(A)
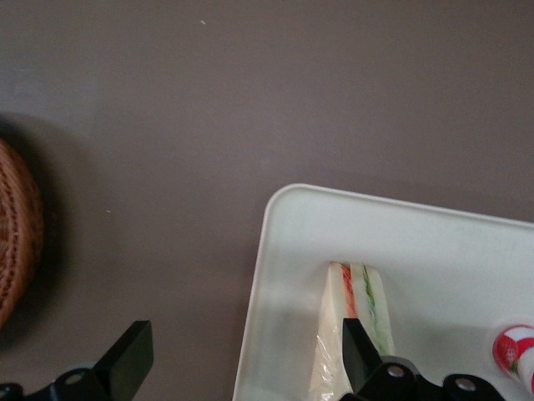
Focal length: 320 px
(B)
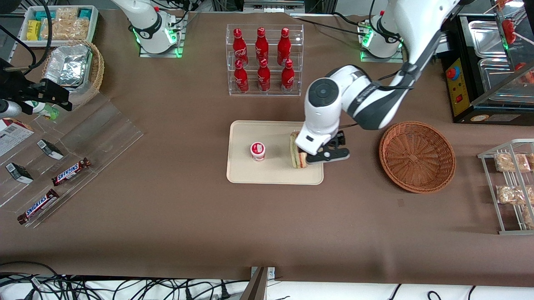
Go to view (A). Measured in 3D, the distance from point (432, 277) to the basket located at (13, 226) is 39.3 cm.
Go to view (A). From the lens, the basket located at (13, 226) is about 29.8 cm away.
